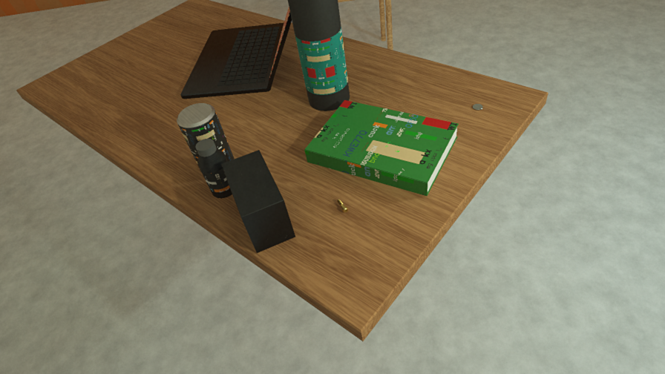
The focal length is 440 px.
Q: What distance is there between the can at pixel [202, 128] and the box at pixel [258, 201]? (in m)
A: Around 0.19 meters
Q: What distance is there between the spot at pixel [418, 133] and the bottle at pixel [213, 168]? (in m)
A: Around 0.35 meters
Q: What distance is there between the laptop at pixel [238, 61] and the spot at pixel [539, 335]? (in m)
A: Around 1.14 meters
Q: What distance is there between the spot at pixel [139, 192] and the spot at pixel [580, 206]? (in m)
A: Around 1.80 meters
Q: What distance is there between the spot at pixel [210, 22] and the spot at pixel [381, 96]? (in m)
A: Around 0.65 meters
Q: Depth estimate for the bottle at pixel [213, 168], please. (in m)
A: Around 0.71 meters
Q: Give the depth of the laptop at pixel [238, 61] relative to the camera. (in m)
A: Around 1.07 meters
